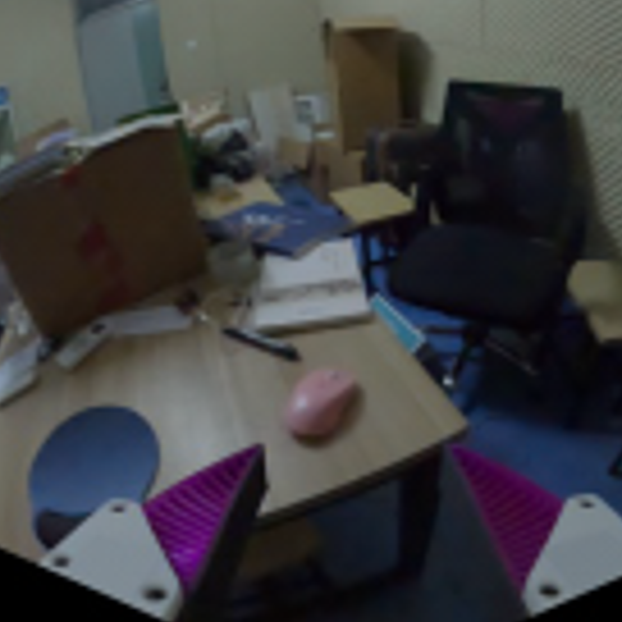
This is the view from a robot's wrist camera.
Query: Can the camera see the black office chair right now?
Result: Yep.
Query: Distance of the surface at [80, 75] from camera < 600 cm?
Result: Yep.
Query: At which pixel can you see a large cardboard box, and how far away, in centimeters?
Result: [98, 230], 65.9 cm
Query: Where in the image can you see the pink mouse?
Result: [322, 404]
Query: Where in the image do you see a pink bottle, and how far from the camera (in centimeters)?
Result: I can't see the pink bottle here.
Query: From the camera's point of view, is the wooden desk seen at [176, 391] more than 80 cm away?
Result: Nope.
